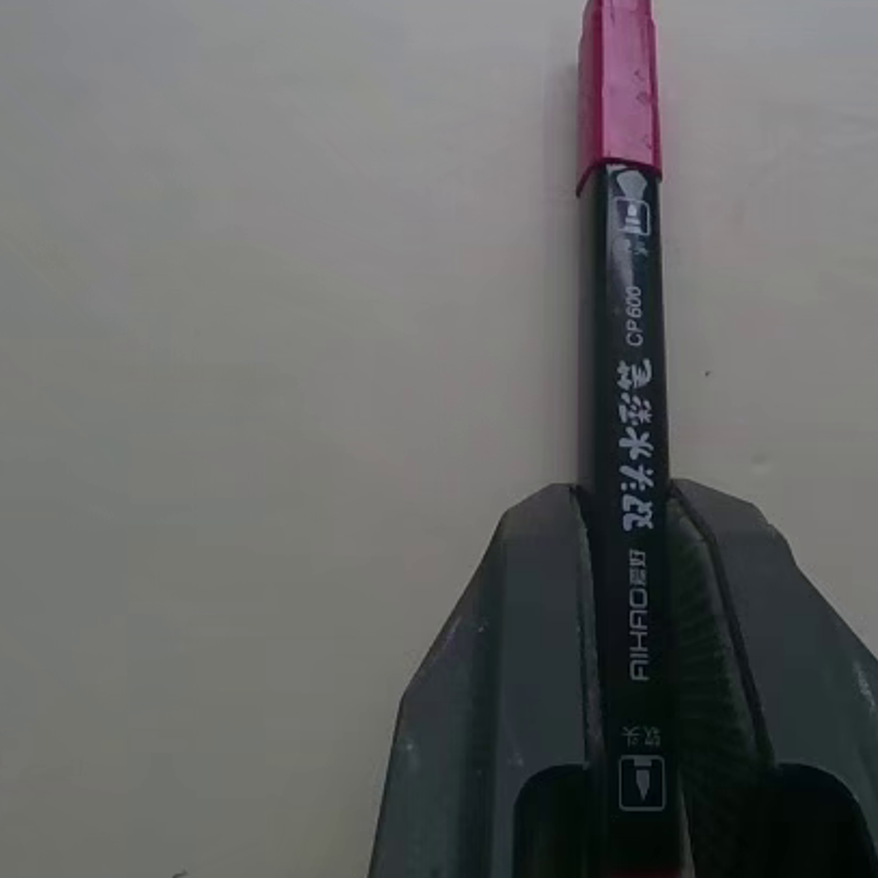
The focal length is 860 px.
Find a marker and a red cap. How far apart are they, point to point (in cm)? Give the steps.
Marker: at (628, 421), depth ≈ 10.0 cm
Red cap: at (618, 83), depth ≈ 11.8 cm
Difference in the image plane ≈ 4.8 cm
Depth difference = 11.8 - 10.0 = 1.8 cm
Total distance = sqrt(difference in the image plane^2 + depth difference^2) = sqrt(4.8^2 + 1.8^2) = 5.1 cm
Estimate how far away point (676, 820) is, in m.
0.085
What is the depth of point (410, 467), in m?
0.106
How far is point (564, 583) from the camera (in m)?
0.074
